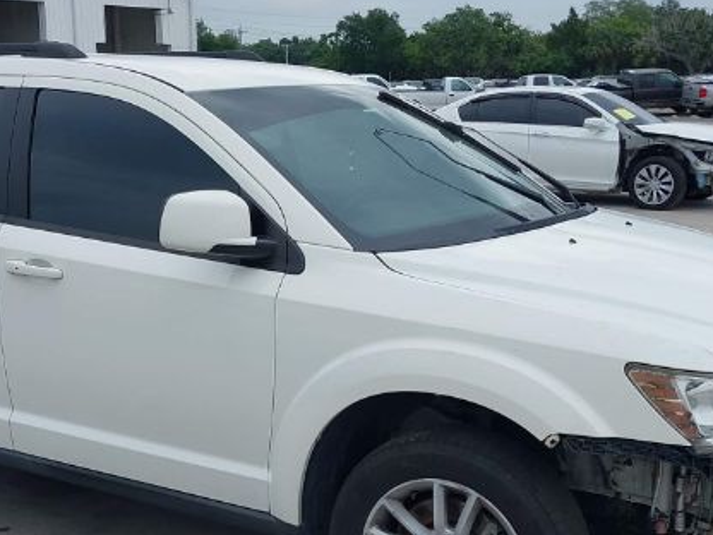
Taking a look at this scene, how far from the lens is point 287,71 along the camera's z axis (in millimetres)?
4891

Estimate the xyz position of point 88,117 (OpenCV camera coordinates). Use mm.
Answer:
(-967, -540, 4283)

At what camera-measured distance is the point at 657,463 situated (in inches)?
132

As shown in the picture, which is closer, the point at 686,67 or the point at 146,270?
the point at 146,270

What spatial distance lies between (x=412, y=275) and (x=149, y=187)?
3.45ft

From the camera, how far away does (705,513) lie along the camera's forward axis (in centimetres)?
338

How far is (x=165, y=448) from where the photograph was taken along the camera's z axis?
4.01 meters

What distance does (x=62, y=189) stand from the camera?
4.27 meters

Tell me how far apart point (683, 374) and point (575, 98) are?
511 inches

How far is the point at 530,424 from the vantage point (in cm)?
333

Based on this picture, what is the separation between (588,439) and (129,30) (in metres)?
54.7

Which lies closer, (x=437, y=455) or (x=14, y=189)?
(x=437, y=455)

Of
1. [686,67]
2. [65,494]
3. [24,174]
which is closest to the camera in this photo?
[24,174]

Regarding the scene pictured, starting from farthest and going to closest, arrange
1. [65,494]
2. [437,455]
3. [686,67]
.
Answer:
[686,67] → [65,494] → [437,455]

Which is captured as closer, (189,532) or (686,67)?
(189,532)

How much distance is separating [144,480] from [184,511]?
0.18 metres

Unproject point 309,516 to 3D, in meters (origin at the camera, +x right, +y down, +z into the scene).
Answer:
(-0.15, 0.80, 3.78)

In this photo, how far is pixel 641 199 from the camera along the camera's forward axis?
15664 mm

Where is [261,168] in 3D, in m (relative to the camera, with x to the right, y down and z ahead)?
(-0.31, -0.32, 3.91)

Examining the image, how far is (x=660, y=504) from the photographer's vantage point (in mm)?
3348

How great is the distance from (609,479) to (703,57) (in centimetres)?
6893

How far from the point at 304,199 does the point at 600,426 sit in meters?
1.22

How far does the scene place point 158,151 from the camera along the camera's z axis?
411 centimetres
